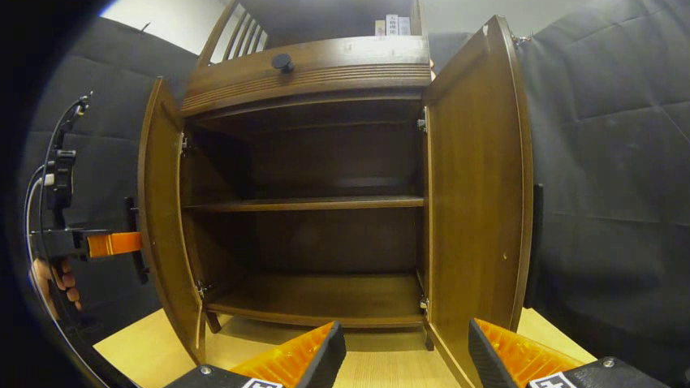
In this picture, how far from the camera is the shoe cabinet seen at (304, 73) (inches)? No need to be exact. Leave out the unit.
15
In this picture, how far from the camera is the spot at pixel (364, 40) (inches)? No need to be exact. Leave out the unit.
14
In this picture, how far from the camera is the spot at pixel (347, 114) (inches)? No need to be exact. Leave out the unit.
19
